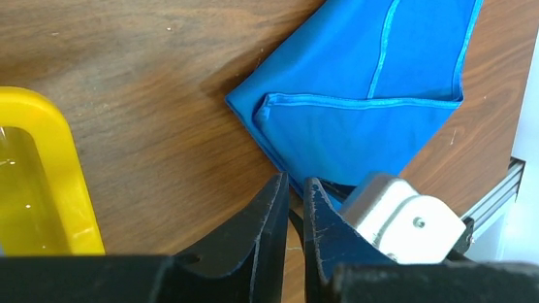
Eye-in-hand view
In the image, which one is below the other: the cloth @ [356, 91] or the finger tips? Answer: the finger tips
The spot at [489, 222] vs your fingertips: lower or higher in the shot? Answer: lower
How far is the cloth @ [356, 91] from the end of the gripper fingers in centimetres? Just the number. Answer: 20.3
